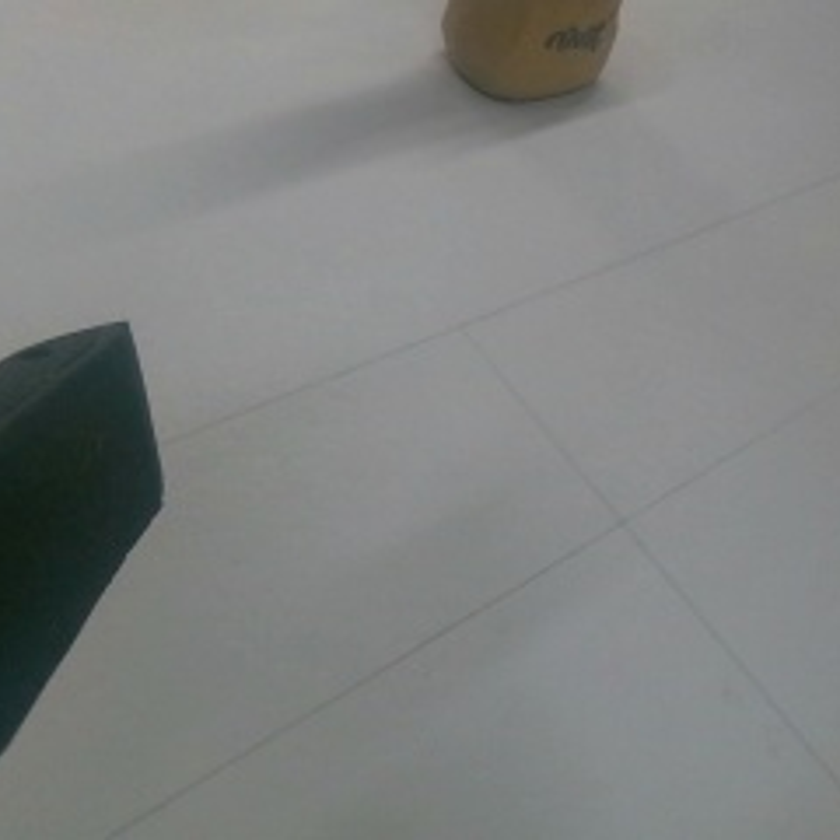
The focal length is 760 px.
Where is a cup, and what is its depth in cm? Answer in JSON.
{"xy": [537, 47], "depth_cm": 34.6}
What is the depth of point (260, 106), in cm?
33.8
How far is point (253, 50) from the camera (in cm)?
36.3
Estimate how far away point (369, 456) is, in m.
0.24
